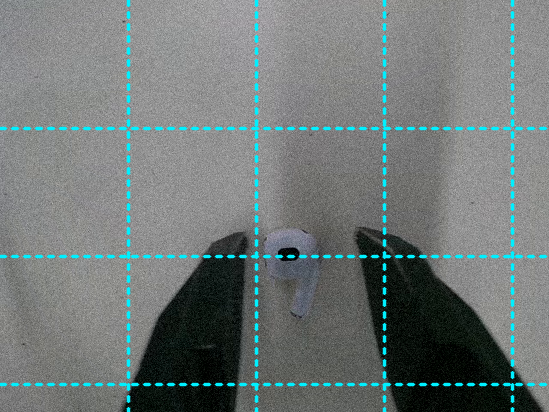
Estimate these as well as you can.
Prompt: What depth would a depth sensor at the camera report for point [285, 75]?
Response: 9.4 cm.

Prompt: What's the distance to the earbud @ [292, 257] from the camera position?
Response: 10.0 cm.

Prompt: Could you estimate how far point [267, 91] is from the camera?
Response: 9.6 cm.

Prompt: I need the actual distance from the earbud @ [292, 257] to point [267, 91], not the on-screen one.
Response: 4.9 cm.

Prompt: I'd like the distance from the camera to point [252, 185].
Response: 10.2 cm.

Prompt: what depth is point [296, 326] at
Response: 10.9 cm.

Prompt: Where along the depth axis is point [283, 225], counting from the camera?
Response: 10.4 cm.

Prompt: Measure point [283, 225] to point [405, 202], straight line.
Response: 3.9 cm.

